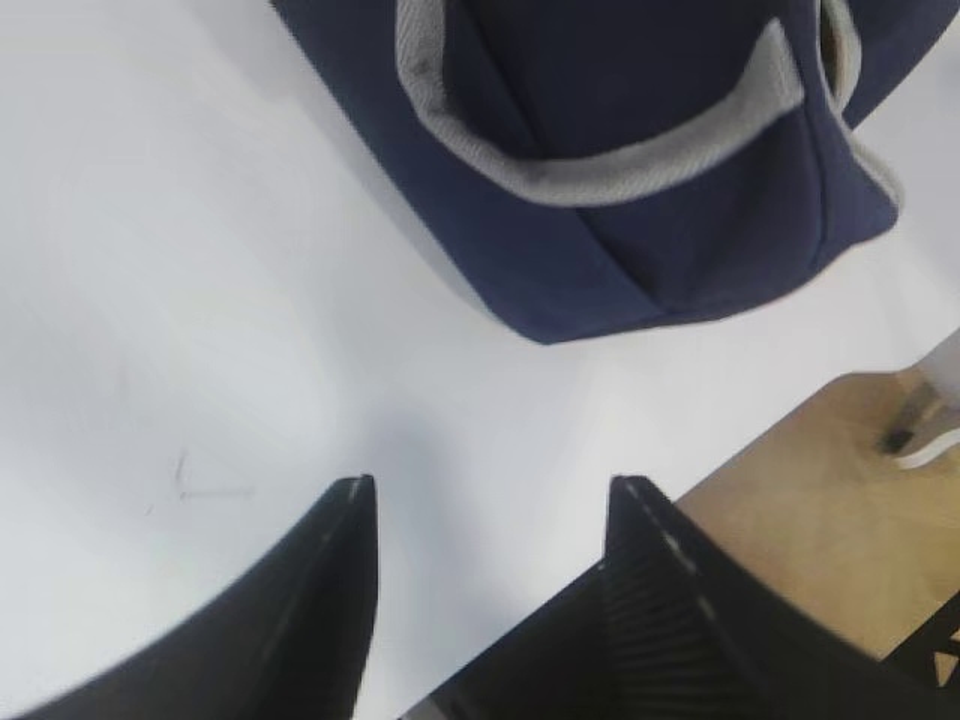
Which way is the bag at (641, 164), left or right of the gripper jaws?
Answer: Right.
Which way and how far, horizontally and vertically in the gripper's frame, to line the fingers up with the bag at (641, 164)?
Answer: 1.7 inches right and 1.8 inches up.
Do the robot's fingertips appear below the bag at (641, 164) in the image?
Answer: Yes.
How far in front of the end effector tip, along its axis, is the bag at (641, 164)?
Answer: 4.8 inches.
